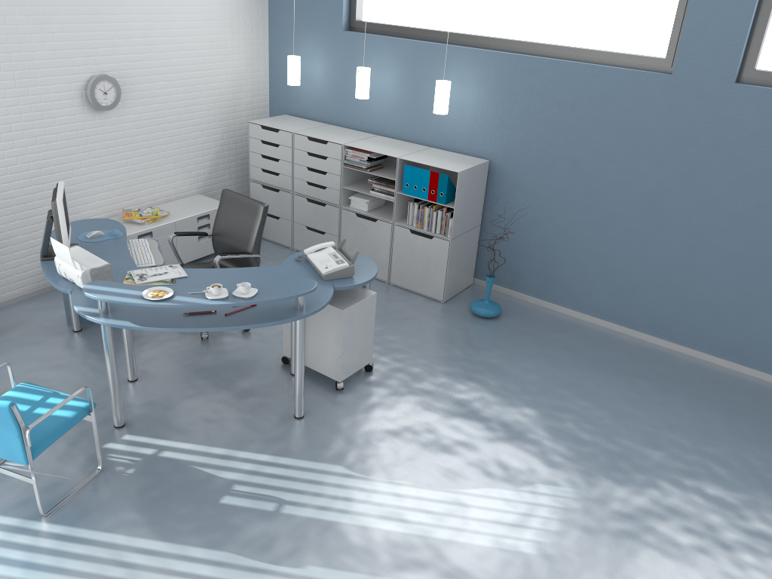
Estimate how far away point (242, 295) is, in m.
3.607
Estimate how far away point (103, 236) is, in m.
4.565
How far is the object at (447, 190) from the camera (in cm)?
542.0
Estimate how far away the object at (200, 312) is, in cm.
367.2
